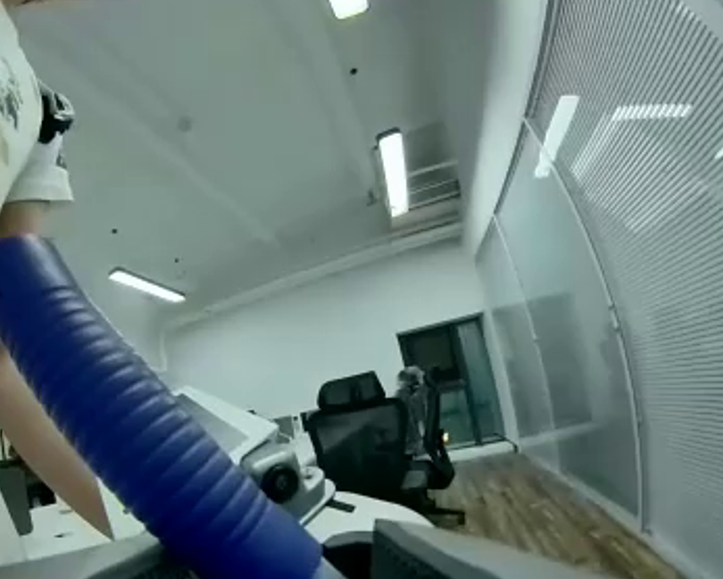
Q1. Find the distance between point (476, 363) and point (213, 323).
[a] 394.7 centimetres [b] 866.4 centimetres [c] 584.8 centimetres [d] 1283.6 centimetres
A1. a

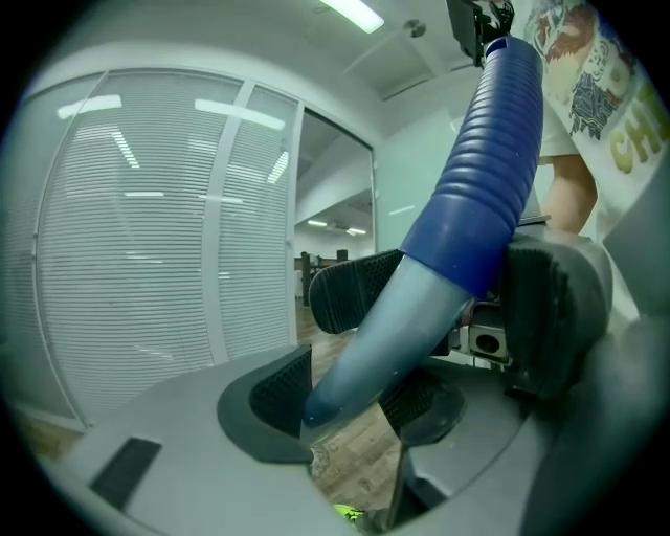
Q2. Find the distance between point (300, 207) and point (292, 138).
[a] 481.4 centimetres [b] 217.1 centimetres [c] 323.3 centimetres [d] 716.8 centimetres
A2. c

